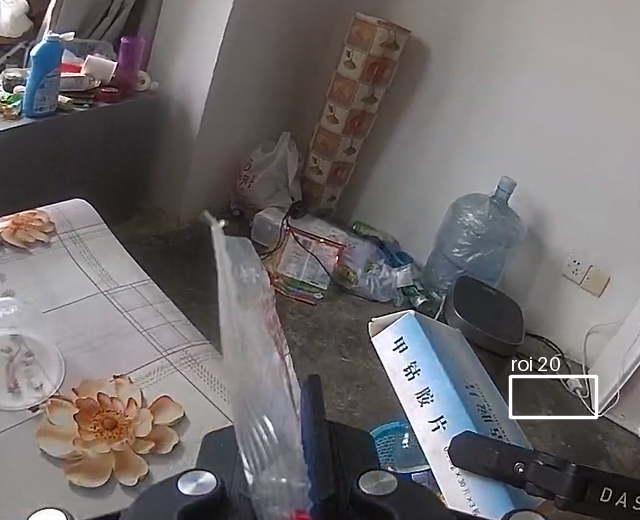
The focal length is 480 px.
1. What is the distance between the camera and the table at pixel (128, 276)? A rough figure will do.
0.5 meters
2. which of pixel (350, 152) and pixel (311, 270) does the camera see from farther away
Pixel (350, 152)
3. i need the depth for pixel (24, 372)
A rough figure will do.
0.3 meters
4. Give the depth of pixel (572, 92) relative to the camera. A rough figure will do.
1.4 meters
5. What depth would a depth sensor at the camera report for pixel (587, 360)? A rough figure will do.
1.6 meters
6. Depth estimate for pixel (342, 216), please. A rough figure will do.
1.9 meters
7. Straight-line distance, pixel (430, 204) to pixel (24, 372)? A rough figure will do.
1.6 meters
